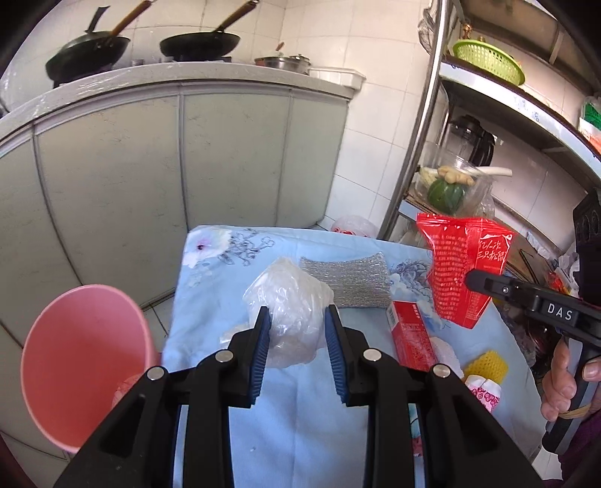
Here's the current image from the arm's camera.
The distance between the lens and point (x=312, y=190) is 108.9 centimetres.
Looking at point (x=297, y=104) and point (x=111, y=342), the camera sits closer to point (x=111, y=342).
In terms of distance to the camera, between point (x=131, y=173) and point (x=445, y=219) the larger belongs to point (x=131, y=173).
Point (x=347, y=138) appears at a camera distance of 100.6 centimetres.
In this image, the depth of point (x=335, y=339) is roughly 9.1 centimetres.
